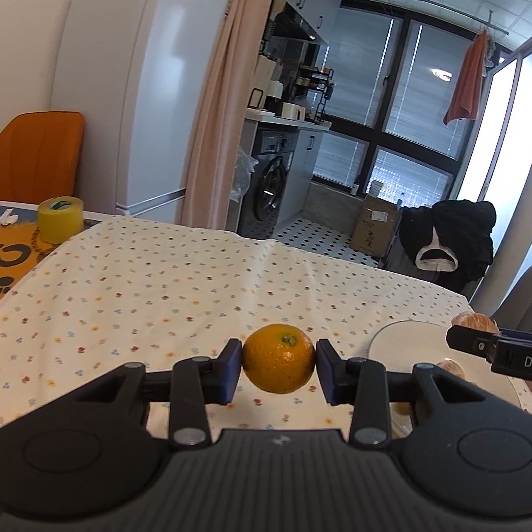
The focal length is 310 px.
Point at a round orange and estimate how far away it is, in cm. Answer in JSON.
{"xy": [277, 354], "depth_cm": 13.5}
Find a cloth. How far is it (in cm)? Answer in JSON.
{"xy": [464, 106], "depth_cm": 151.2}
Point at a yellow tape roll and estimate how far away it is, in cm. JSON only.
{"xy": [60, 215], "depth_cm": 36.5}
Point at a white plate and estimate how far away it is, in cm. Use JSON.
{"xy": [402, 344], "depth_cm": 33.0}
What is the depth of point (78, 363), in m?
0.227
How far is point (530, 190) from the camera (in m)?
0.935
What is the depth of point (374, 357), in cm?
28.8
